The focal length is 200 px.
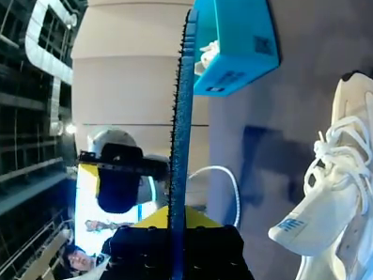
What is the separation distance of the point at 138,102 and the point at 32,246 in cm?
653.8

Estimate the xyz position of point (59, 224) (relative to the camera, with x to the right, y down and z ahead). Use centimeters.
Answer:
(-513.0, 350.2, 635.3)

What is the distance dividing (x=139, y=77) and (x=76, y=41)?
0.787 meters

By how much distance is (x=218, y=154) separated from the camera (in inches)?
31.98

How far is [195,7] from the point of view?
0.573 meters

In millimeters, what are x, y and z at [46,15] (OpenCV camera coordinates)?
(-4479, -4012, 4227)

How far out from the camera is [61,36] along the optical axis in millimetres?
5302

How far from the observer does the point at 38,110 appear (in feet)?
18.058

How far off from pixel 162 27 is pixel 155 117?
931mm

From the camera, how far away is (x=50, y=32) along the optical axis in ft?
15.274

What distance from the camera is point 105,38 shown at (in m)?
1.649

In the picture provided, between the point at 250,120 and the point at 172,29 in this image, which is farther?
the point at 172,29

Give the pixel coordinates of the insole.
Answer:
(182, 119)

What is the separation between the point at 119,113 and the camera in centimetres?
183.8

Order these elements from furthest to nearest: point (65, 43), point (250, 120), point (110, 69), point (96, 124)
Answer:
point (65, 43) > point (96, 124) > point (110, 69) > point (250, 120)

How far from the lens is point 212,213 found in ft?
2.862

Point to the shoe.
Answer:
(353,186)

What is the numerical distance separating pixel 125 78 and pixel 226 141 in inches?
54.68

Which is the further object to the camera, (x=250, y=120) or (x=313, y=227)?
(x=250, y=120)
